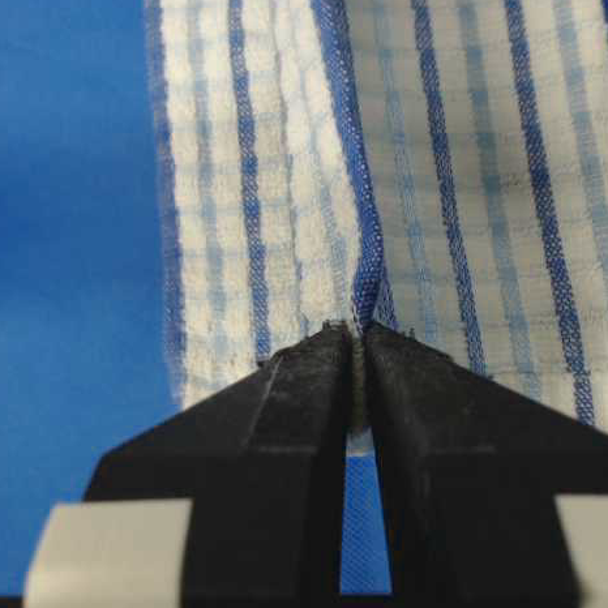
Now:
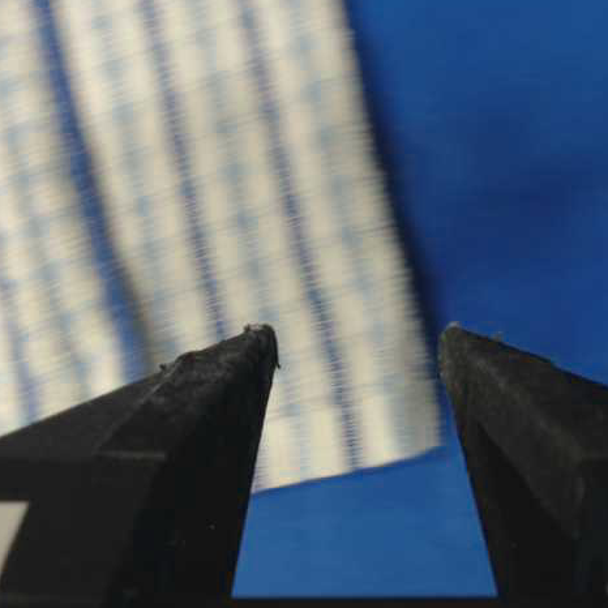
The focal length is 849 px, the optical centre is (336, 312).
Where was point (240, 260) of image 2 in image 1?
[486, 227]
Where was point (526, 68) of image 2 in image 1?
out of view
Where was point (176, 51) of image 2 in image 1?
[438, 27]
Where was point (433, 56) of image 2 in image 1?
out of view
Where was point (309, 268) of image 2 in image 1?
[553, 241]
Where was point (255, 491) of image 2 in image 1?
hidden
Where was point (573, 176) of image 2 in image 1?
out of view
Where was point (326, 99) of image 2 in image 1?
[582, 84]
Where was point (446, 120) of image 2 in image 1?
out of view
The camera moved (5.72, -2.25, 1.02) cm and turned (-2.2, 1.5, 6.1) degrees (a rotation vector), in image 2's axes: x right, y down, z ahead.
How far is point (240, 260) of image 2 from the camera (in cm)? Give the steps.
Same point in image 1: (486, 227)
Lens distortion: small
With the camera's turn undone = (486, 227) rotated by (2.2, -1.5, -6.1) degrees = (452, 180)
Parallax in x = 452 - 240 = 212 px
Pixels from centre = 452 - 336 = 116 px
Depth = (focal length * move right - pixels from centre * move ahead) / parallax = (849 * 5.72 - 116 * 1.02) / 212 = (4856.28 - 118.32) / 212 = 4737.96 / 212 = 22.3 cm
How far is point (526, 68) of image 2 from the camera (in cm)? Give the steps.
Same point in image 1: out of view, so can't triangulate
Depth ~ 22.0 cm
